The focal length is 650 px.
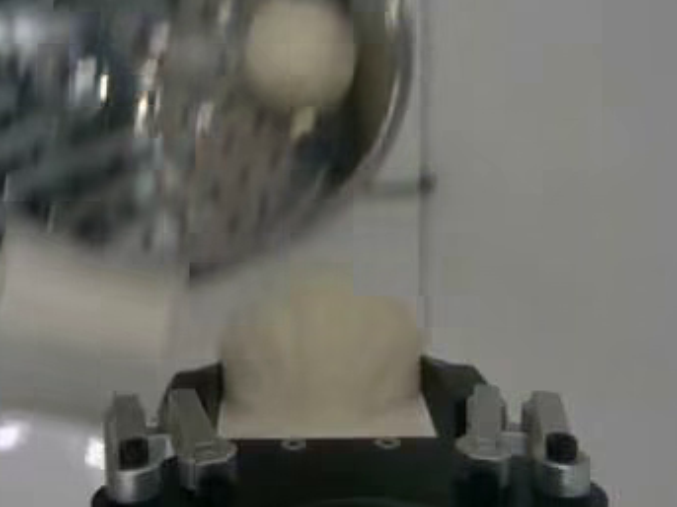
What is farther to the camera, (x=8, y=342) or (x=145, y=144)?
(x=8, y=342)

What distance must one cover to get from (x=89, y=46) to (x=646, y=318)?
57.2 cm

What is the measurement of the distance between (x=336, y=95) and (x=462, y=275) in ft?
0.869

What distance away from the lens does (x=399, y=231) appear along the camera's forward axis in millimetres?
627

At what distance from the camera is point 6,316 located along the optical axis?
28.1 cm

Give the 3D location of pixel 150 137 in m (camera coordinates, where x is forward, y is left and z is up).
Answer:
(0.374, 0.111, 0.069)

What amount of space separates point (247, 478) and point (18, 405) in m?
0.361

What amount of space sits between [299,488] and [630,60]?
2.204 feet

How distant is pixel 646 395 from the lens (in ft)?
2.143

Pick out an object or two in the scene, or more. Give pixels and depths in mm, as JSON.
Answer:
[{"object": "steamer", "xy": [103, 54], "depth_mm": 366}, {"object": "bun", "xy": [320, 358], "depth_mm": 229}]

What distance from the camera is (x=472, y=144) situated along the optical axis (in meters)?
0.647

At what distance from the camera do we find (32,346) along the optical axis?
18.04 inches

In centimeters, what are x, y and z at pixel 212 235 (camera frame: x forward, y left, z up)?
(38.4, 7.6, 1.1)

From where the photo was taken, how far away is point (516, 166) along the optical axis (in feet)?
2.146

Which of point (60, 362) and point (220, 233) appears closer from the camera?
point (220, 233)

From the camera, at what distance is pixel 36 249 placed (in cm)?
28.5

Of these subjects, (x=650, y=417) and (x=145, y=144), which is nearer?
(x=145, y=144)

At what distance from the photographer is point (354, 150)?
0.383 m
